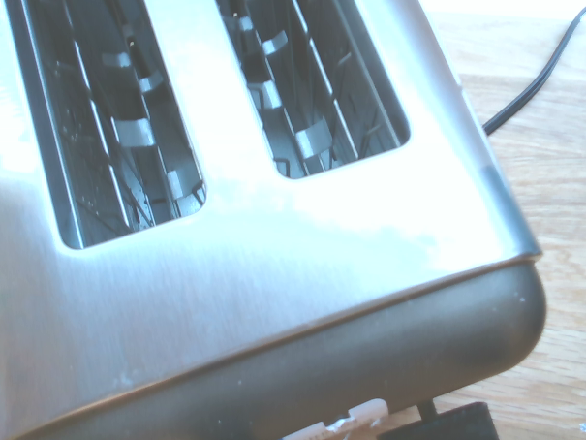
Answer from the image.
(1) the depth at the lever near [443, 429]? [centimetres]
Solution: roughly 18.6 cm
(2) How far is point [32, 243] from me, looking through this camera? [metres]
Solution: roughly 0.154 m
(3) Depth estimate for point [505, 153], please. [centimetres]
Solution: roughly 34.8 cm
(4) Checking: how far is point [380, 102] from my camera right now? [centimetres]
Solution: roughly 17.7 cm
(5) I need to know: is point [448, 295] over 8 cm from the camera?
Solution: yes
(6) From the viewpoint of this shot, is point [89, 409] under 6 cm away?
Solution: no
